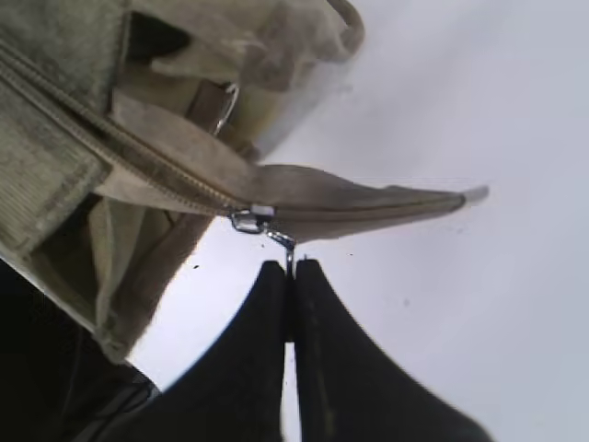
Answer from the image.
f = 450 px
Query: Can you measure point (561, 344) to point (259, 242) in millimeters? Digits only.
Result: 208
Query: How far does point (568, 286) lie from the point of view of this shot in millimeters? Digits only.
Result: 291
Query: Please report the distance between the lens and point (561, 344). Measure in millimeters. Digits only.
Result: 297
